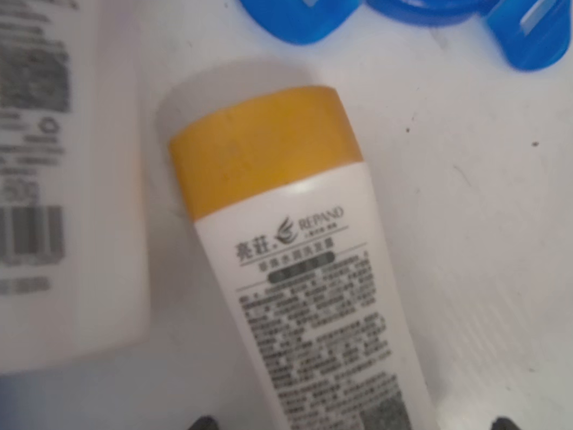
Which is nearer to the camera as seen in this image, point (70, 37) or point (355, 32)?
point (70, 37)

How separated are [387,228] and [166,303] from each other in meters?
0.062

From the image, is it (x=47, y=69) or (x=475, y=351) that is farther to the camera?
(x=475, y=351)

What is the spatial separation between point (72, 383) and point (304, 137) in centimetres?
7.9

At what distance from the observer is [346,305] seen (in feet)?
0.258

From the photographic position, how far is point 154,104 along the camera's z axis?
3.80 inches

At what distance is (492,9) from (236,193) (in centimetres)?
9.0

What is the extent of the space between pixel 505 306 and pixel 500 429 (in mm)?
37

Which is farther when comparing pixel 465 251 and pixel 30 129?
pixel 465 251

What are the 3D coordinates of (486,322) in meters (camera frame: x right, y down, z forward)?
(0.062, 0.031, 0.104)

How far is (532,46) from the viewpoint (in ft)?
0.335

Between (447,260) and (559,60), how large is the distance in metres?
0.069

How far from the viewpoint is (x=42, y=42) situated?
2.91 inches

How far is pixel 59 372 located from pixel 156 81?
0.070 meters

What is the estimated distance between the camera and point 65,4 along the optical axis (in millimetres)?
76

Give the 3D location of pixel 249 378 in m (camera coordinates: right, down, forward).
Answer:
(-0.009, 0.041, 0.098)

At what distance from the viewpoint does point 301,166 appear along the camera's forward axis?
0.254 feet

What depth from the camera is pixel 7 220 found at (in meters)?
0.073

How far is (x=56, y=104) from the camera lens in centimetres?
7.5

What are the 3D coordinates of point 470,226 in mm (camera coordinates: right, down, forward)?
(56, 3, 103)

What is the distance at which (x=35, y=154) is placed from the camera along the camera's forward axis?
0.244 feet
